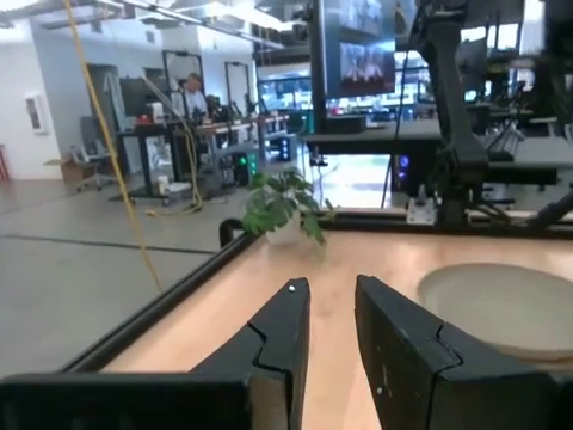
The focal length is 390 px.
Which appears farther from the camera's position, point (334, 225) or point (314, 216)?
point (334, 225)

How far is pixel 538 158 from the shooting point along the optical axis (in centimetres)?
102.2

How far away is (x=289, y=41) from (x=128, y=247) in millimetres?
3236

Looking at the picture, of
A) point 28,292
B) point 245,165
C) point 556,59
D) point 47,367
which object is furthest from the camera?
point 245,165

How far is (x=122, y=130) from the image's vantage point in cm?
408.0

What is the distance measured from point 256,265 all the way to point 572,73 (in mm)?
489

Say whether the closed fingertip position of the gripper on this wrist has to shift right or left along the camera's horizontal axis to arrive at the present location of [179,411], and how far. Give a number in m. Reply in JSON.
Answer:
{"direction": "left", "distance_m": 0.022}

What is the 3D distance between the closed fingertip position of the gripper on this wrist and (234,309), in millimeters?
416

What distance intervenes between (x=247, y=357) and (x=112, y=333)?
43.6 centimetres

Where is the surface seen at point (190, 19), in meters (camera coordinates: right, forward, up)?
(-1.127, 4.553, 2.290)

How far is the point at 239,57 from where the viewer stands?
15.638ft

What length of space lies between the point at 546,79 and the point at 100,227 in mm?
3614

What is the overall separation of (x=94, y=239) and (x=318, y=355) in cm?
321.5

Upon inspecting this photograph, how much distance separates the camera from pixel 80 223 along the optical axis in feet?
11.889

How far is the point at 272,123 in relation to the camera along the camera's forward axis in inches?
182.60

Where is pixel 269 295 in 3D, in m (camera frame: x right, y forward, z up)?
(-0.024, 0.533, -0.111)

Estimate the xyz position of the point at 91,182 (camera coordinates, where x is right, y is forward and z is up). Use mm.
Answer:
(-2494, 4965, 419)

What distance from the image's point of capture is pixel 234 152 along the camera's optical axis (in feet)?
14.248

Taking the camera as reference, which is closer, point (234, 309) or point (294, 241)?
point (234, 309)

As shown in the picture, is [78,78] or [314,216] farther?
[78,78]

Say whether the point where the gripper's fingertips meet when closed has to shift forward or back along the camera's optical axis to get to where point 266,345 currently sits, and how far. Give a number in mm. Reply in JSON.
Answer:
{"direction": "back", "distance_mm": 43}

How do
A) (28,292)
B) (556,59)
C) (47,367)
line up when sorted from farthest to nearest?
(28,292) → (47,367) → (556,59)

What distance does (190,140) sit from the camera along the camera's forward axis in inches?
159.23

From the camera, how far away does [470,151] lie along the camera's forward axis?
656mm

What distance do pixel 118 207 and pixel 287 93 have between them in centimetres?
228.2

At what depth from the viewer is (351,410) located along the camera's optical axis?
328 mm

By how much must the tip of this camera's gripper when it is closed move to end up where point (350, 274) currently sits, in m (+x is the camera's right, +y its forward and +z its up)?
(0.084, 0.471, -0.069)
